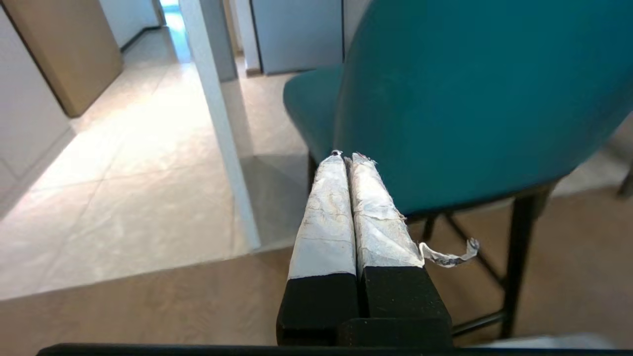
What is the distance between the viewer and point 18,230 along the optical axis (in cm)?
123.2

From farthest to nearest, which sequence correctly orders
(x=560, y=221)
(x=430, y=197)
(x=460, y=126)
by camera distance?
(x=560, y=221)
(x=430, y=197)
(x=460, y=126)

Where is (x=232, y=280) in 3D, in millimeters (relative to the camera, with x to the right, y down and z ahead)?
(-263, 303, 990)

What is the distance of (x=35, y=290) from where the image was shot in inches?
39.45

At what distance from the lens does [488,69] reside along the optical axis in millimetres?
254

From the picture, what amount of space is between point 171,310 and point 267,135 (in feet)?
3.294

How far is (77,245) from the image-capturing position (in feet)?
3.752

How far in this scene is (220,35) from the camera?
0.826 meters

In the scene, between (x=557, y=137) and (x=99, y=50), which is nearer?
(x=557, y=137)

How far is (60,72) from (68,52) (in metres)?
0.208

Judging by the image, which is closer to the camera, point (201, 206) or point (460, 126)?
point (460, 126)

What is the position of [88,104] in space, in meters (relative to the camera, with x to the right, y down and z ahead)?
(-1.581, -0.540, 2.202)

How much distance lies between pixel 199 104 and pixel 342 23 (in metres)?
1.205

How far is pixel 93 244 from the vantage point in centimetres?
114.3

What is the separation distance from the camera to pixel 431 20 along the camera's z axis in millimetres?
226

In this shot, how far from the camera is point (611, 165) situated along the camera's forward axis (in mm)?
1316

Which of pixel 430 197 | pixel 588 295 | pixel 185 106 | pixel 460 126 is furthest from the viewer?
pixel 185 106

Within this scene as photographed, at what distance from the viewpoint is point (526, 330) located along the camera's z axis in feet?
2.698

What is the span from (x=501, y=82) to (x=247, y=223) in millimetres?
860

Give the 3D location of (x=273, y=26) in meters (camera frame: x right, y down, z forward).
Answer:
(-0.308, -1.101, 2.263)

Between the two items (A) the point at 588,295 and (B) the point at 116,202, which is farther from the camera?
(B) the point at 116,202

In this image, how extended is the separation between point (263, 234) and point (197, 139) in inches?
33.15

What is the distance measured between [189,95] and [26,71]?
2.820 feet
